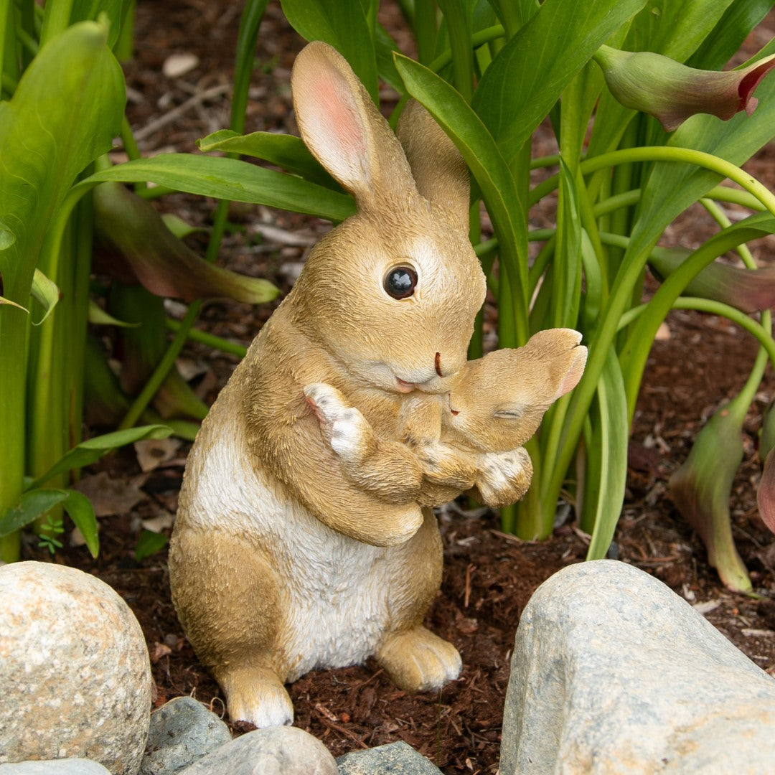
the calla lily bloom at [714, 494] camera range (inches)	31.5
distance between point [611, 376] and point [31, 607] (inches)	11.5
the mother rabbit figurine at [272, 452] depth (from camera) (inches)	26.0
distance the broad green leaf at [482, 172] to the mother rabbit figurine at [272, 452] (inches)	5.5
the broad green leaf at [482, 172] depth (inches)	26.1
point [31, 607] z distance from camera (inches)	23.9
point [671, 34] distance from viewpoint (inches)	28.3
